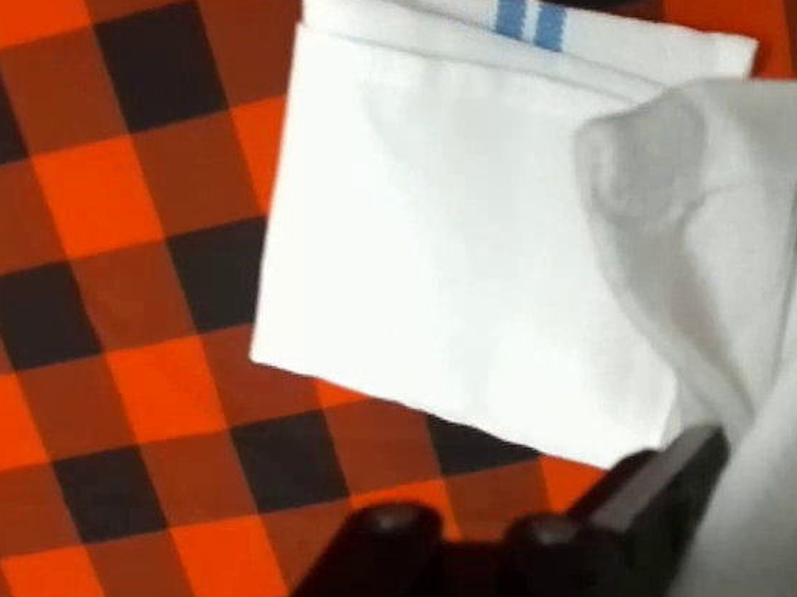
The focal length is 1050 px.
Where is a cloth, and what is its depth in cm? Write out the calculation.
Pixel: (435, 299)
Edge pixels: (457, 423), (530, 1)
Apparent size = sqrt((530 - 457)^2 + (423 - 1)^2) = 428 px
Physical size ≈ 16.4 cm
Distance from the camera = focal length * physical size / apparent size = 1050 * 16.4 / 428 = 40.2 cm
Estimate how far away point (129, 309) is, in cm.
42.2
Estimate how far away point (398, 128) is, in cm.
38.8
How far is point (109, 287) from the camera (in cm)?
41.9
